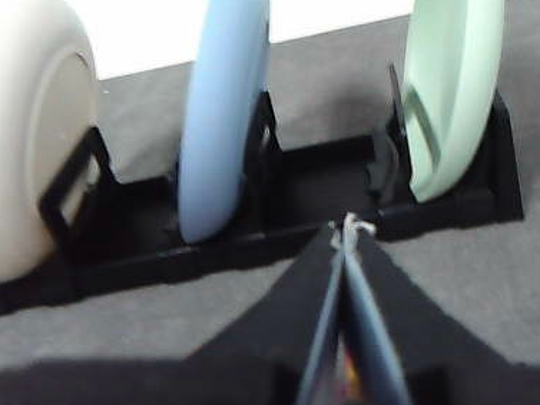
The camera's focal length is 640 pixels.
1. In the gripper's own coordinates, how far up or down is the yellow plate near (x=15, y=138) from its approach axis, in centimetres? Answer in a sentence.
For the arm to point straight at the yellow plate near (x=15, y=138), its up/down shift in the gripper's frame is 8 centimetres down.
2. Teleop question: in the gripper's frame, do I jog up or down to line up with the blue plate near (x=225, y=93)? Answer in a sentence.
In the gripper frame, pointing straight at the blue plate near (x=225, y=93) requires the gripper to move down.
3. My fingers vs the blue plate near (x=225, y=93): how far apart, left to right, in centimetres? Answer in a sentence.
The side-to-side move that centers the gripper on the blue plate near (x=225, y=93) is 7 centimetres to the left.
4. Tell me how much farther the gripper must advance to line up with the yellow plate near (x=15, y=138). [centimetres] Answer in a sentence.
Depth-wise, along the approach, the yellow plate near (x=15, y=138) lies in front of the fingers by 23 centimetres.
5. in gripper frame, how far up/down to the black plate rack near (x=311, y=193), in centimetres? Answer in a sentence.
The gripper's vertical error to the black plate rack near (x=311, y=193), expressed in its own frame, is 16 centimetres down.
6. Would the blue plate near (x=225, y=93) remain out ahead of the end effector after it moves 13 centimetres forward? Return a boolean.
True
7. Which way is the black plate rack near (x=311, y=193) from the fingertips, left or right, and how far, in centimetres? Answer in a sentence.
To be in line with the black plate rack near (x=311, y=193), the fingertips should slide 3 centimetres to the left.
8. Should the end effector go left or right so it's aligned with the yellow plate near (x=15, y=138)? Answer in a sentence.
The lateral correction needed for the yellow plate near (x=15, y=138) is to the left.
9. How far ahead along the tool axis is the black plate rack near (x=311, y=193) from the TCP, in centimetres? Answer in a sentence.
To be level with the black plate rack near (x=311, y=193), the gripper must still advance 31 centimetres.
